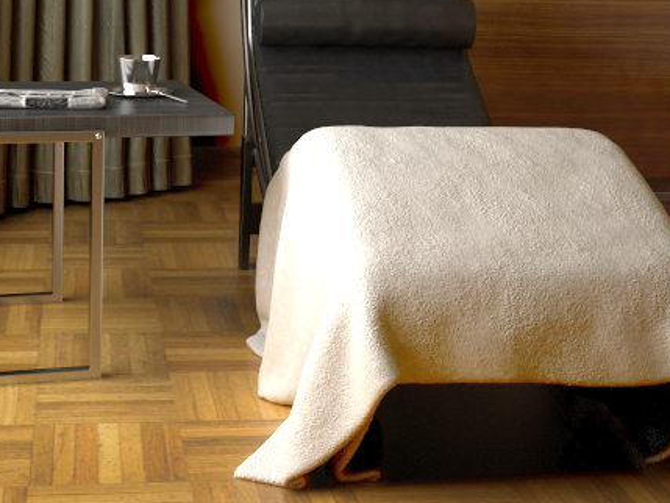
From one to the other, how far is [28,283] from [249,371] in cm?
80

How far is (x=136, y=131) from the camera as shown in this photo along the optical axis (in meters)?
2.66

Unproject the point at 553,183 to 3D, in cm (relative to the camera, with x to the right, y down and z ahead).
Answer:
(39, -12, 249)

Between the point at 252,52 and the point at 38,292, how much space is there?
84 cm

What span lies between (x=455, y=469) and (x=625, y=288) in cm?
42

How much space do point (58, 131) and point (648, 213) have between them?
3.57 feet

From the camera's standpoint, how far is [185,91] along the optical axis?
2.99 metres

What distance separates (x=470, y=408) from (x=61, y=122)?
947 millimetres

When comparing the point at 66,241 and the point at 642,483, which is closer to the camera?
the point at 642,483

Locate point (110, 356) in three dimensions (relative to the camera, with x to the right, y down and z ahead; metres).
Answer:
(-0.46, 0.21, 2.86)

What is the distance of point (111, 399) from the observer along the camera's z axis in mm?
2630

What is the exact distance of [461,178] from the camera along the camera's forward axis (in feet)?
8.09

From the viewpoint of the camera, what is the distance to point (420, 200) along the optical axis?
7.85ft

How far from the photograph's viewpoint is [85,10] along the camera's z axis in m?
4.01

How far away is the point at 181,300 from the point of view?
3.27 meters

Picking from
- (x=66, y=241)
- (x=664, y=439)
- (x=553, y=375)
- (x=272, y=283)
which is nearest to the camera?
(x=553, y=375)

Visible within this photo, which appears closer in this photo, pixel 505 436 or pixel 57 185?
pixel 505 436

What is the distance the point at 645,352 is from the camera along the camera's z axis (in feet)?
7.52

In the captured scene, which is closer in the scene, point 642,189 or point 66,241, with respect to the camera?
point 642,189

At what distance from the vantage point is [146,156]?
4262 mm

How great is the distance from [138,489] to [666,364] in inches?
34.4

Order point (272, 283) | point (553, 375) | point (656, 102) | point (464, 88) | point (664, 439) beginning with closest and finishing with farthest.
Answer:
point (553, 375) < point (664, 439) < point (272, 283) < point (464, 88) < point (656, 102)

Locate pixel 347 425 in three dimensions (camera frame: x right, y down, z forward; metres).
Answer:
(0.02, 0.27, 2.24)
